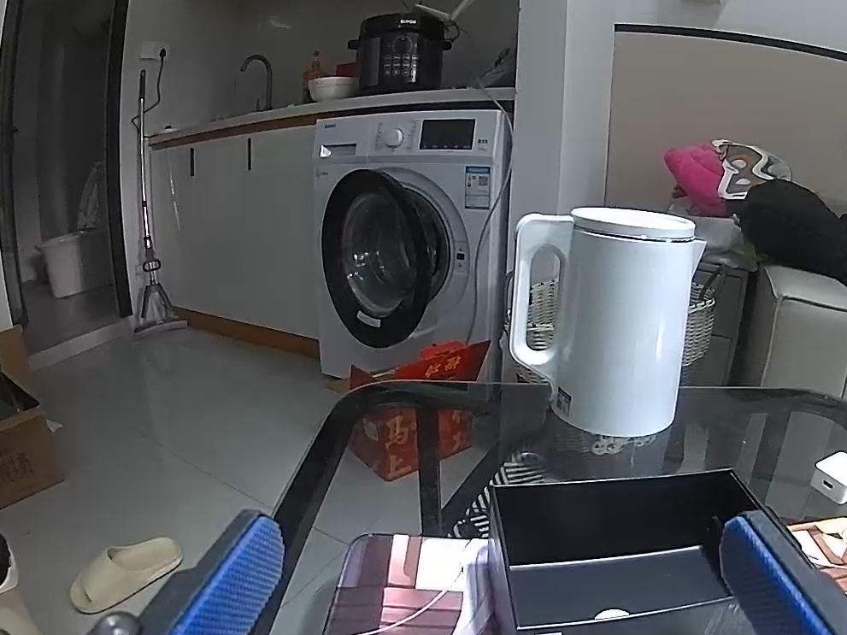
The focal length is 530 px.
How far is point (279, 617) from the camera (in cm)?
29.4
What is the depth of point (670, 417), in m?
0.559
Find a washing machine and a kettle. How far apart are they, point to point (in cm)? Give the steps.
Washing machine: pixel (418, 173), depth ≈ 127.8 cm
Kettle: pixel (626, 265), depth ≈ 48.0 cm
Offset across the image ≈ 51.5 cm
Depth offset = 127.8 − 48.0 = 79.8 cm
Straight-line distance = √(offset across the image² + depth offset²) = √(51.5² + 79.8²) = 95.0 cm
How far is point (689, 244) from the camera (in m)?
0.487
